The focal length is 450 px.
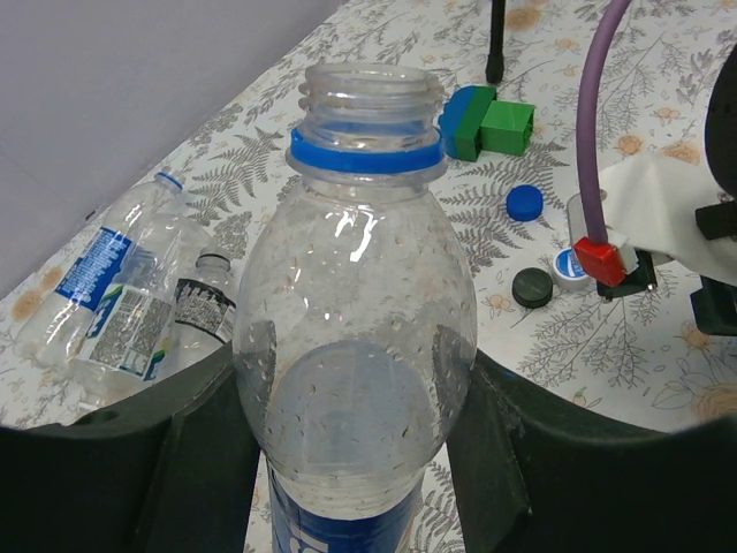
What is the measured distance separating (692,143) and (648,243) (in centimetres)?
25.6

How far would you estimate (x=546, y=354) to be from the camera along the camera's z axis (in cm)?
32.8

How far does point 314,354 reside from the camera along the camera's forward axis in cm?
8.6

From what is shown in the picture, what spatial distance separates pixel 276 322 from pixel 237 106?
552 millimetres

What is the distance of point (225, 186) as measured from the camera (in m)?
0.510

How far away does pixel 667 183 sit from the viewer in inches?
7.62

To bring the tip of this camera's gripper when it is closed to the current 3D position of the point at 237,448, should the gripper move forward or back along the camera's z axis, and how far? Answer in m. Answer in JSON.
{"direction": "back", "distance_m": 0.045}

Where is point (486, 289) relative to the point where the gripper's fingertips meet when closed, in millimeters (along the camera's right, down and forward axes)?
(104, -11, 215)

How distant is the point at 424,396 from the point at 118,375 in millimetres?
348

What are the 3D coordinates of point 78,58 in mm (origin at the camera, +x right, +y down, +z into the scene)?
(-291, -231, 463)

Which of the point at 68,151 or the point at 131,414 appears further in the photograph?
the point at 68,151

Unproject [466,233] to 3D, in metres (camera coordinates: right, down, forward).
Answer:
(0.093, -0.041, 0.392)

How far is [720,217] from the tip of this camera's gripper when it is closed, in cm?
16.7

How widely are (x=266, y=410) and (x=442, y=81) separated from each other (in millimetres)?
470

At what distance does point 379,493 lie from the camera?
10.1 cm

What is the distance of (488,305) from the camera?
0.358m

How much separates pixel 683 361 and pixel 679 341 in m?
0.014

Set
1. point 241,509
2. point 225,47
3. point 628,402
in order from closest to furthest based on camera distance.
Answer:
1. point 241,509
2. point 628,402
3. point 225,47

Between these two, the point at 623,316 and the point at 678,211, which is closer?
the point at 678,211

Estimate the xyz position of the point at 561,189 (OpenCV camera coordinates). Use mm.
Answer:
(173, -78, 385)

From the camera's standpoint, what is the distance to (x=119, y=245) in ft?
1.440

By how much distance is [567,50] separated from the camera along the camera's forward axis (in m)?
0.453

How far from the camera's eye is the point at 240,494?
0.106m

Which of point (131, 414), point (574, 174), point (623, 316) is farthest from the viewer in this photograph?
point (574, 174)

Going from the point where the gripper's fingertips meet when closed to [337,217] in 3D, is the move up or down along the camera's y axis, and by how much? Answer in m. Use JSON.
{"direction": "up", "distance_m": 0.030}

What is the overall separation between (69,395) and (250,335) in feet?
1.465
